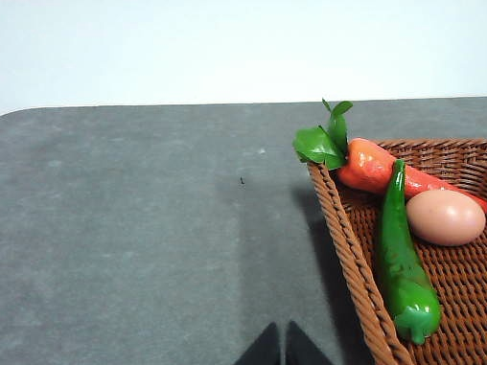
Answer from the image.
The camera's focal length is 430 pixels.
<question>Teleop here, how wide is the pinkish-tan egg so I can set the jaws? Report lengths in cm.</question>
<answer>My estimate is 5.8 cm.</answer>
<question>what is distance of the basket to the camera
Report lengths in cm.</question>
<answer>25.5 cm, roughly.</answer>
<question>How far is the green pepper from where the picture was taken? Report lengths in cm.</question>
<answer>Looks like 27.0 cm.</answer>
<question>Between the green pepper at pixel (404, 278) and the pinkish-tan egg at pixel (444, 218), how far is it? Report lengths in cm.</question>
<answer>About 8.7 cm.</answer>
